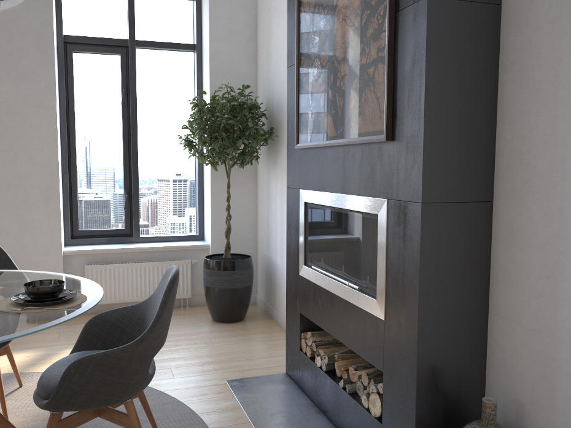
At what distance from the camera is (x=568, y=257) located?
5.88ft

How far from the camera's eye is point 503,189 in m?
2.06

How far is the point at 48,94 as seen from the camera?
178 inches

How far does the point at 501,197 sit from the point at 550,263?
1.07 feet

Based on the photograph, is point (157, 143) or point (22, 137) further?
point (157, 143)

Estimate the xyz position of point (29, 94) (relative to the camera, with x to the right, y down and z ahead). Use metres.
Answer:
(-2.11, -0.99, 4.47)

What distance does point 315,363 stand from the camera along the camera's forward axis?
306 centimetres

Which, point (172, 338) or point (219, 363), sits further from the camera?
point (172, 338)

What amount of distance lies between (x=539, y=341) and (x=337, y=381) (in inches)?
45.8

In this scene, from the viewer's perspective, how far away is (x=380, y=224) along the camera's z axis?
2.29m

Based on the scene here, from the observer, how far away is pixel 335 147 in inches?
107

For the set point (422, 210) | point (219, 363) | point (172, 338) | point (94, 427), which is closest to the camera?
point (422, 210)

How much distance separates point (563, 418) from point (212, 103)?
350cm

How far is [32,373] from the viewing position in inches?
136

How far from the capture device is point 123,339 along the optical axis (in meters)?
2.57

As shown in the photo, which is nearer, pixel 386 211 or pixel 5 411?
pixel 386 211

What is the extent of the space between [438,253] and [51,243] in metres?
3.63

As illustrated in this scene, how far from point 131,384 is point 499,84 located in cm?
184

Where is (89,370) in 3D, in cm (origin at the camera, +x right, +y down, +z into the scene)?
(-74, 59, 204)

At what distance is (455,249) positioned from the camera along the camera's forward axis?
208 cm

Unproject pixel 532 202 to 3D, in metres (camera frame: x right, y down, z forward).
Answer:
(0.87, -0.04, 1.93)

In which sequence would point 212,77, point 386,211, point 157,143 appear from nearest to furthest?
point 386,211
point 212,77
point 157,143

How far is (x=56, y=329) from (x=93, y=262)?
70 cm
